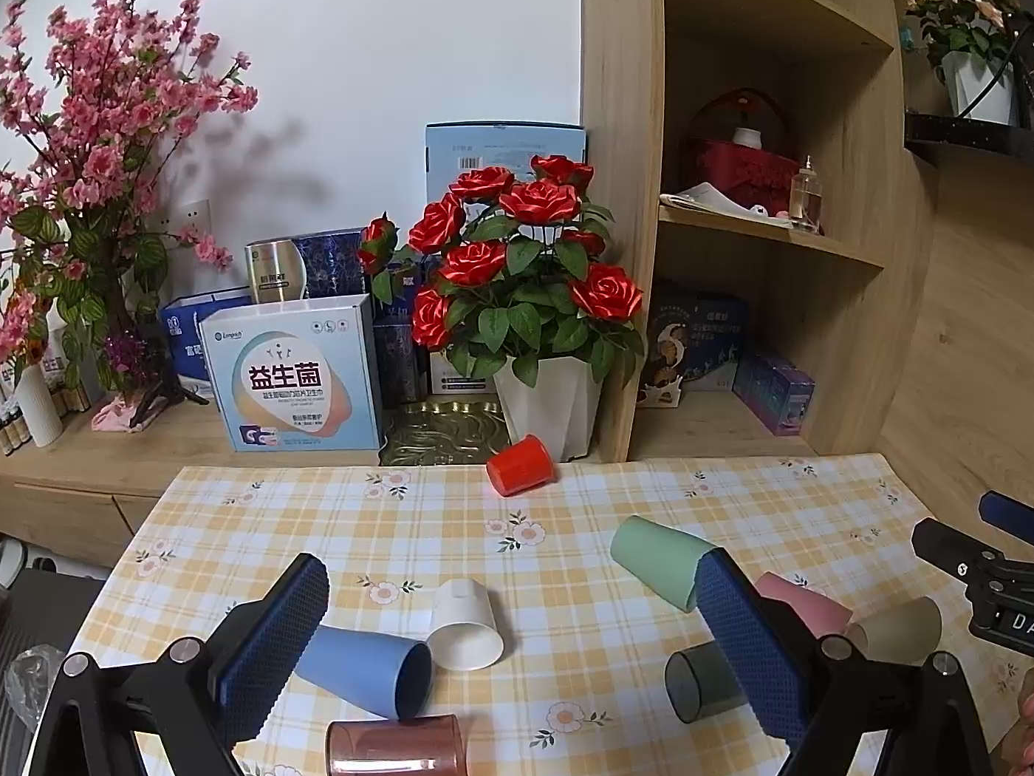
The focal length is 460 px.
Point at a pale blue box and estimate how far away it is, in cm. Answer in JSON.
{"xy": [292, 370], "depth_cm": 61.9}
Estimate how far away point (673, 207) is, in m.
0.451
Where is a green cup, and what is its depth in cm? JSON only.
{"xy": [662, 557], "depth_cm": 40.5}
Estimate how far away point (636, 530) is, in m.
0.440
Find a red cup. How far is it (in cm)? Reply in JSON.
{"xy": [518, 467], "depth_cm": 55.5}
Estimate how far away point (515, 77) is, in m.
0.654
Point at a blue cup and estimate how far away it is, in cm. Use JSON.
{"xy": [379, 674], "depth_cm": 28.1}
